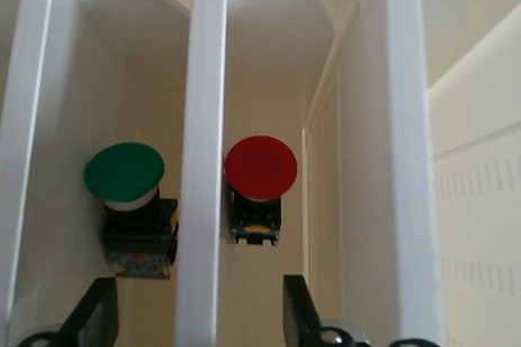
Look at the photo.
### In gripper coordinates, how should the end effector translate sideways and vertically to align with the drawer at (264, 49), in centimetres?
3.0 centimetres to the right, then 10.0 centimetres up

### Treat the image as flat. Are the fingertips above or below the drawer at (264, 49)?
below

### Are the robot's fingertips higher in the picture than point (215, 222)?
no

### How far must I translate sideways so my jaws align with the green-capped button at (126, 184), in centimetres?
3.9 centimetres to the left

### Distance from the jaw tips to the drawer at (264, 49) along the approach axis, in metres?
0.077 metres

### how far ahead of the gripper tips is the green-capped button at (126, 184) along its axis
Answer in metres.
0.046 metres

